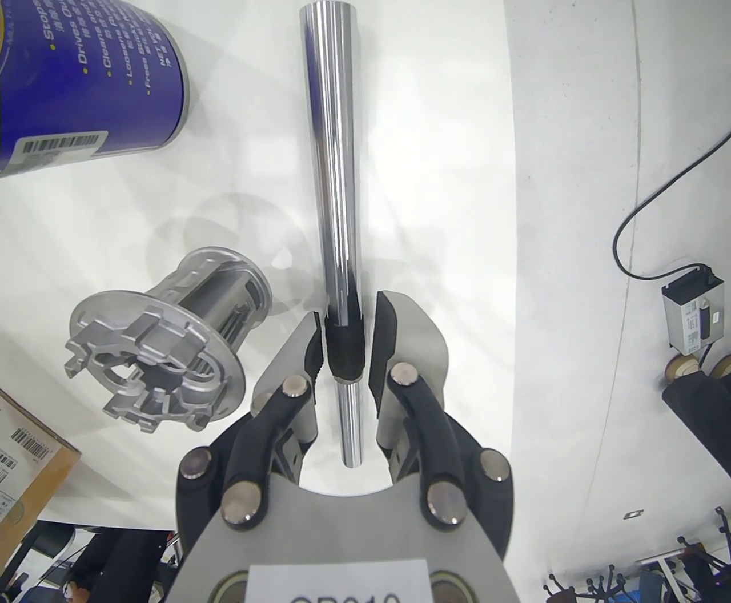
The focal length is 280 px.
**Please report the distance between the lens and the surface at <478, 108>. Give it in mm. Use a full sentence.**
From the lens, the surface at <478, 108> is about 110 mm away.

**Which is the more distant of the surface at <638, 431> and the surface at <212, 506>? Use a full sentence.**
In this photo, of the surface at <638, 431> and the surface at <212, 506>, the more distant one is the surface at <638, 431>.

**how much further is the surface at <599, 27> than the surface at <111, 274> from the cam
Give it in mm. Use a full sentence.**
Along the viewing axis, the surface at <599, 27> lies beyond the surface at <111, 274> by 314 mm.

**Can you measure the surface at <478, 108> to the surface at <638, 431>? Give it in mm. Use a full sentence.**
A straight line from the surface at <478, 108> to the surface at <638, 431> would be 1574 mm long.

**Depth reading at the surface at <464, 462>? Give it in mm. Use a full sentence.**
Relative to the camera, the surface at <464, 462> sits at a depth of 70 mm.

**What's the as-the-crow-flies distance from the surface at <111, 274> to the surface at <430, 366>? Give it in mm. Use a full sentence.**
From the surface at <111, 274> to the surface at <430, 366> it is 169 mm.

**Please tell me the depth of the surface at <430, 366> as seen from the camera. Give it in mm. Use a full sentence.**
Judging by eye, the surface at <430, 366> is 89 mm from the camera.

